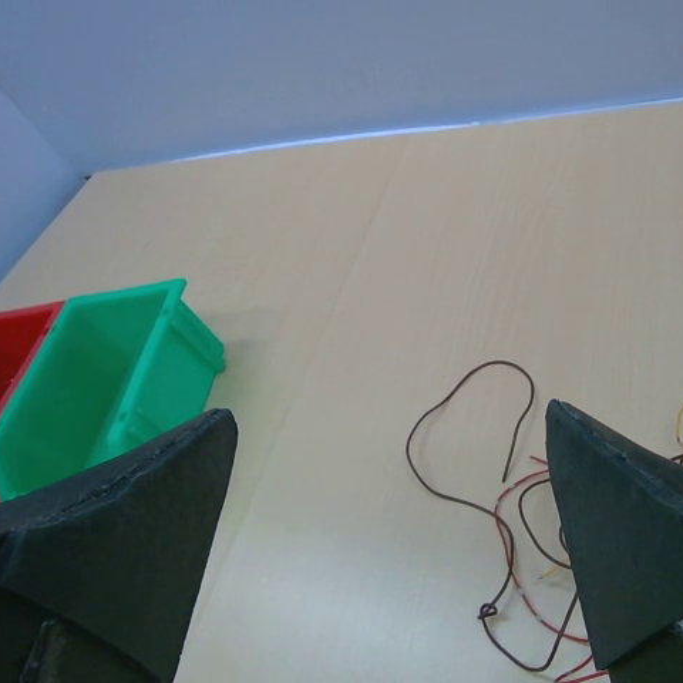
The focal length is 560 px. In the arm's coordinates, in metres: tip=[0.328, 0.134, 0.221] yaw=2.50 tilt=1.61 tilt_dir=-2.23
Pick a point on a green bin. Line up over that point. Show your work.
Green bin: pixel (138, 370)
Going straight down, the gripper lands at: (522, 627)
Error right in the image ≈ -0.224 m
Error up in the image ≈ 0.160 m
Image right, in the arm's axes = (cos(yaw), sin(yaw)) = (cos(2.50), sin(2.50)) = (-0.801, 0.598)
Image up, in the arm's axes = (-sin(yaw), cos(yaw)) = (-0.598, -0.801)
Move = error right · image right + error up · image up = -0.224 · (-0.801, 0.598) + 0.160 · (-0.598, -0.801) = (0.084, -0.262) m
Target = tip + move = (0.328, 0.134) + (0.084, -0.262) = (0.412, -0.128) m
Length of the move = √(0.084² + (-0.262)²) = 0.275 m
Already lined up (within 0.02 m)? 0.275 ≥ 0.02, so no
